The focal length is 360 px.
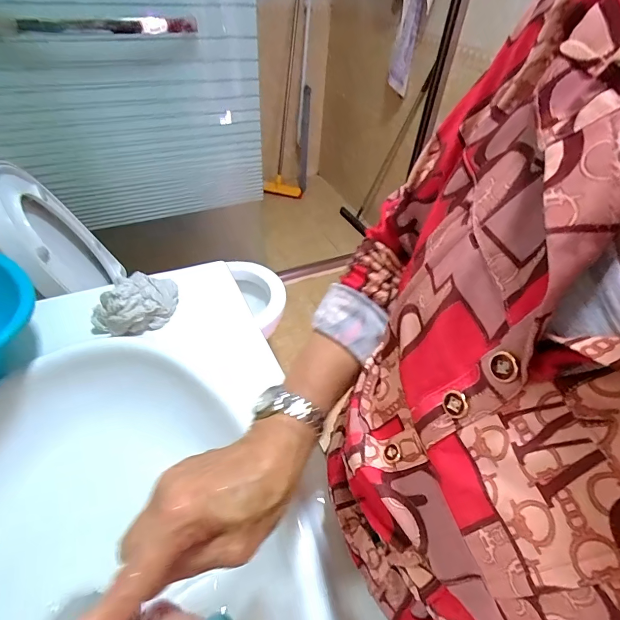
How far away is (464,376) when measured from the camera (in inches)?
6.60

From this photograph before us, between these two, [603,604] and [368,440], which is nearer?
[603,604]

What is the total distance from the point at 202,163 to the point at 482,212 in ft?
3.98

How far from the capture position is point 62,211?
32.95 inches

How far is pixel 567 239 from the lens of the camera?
118 mm

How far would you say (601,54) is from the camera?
0.468 ft

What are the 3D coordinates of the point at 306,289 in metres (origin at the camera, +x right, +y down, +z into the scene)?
(-0.014, -0.095, 1.685)

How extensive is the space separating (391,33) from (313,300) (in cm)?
143.2

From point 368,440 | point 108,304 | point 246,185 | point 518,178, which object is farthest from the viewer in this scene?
point 246,185

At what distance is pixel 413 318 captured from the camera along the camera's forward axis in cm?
20.3

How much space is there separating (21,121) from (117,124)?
0.710ft

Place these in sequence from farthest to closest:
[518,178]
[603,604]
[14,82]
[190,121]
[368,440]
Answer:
1. [190,121]
2. [14,82]
3. [368,440]
4. [518,178]
5. [603,604]

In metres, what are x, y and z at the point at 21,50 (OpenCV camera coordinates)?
(-0.644, -0.581, 0.809)

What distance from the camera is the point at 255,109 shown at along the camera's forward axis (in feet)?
3.90

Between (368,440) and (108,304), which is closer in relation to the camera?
(368,440)

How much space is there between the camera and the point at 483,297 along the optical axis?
16.1cm

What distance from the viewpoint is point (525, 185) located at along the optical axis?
15.3 cm

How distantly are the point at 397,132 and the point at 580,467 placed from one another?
1747mm

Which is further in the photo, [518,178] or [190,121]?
[190,121]

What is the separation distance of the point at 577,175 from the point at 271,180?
88.09 inches

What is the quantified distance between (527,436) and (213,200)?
136.2 centimetres

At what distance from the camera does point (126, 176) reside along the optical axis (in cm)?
111.8

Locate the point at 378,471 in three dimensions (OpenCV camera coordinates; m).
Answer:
(0.041, 0.096, 0.217)
